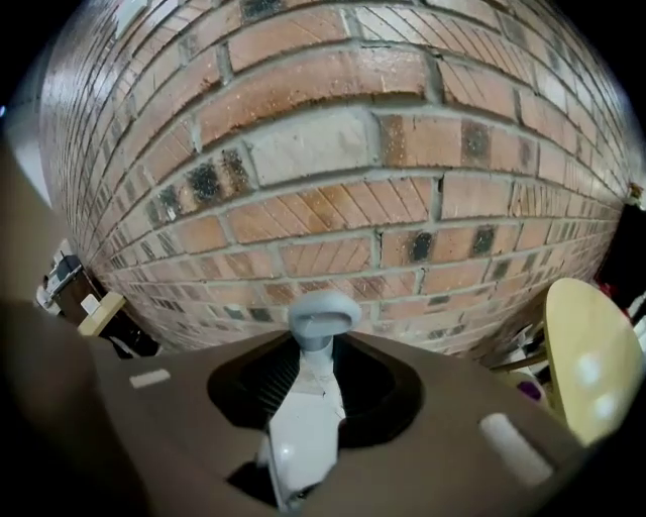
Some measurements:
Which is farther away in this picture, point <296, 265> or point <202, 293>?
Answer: Point <202, 293>
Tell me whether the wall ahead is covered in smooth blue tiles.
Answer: No, the wall is made of reddish-orange bricks.
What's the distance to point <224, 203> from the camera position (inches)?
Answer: 6.2 inches
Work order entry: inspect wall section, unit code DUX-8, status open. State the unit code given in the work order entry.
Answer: The unit code is DUX-8.
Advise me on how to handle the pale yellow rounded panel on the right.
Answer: Hold it firmly by its edges and move it slowly so it doesn't knock against the wall.
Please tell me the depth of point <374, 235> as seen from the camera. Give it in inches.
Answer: 6.5 inches
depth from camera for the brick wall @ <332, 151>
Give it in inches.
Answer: 4.8 inches
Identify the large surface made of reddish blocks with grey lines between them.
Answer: A brick wall
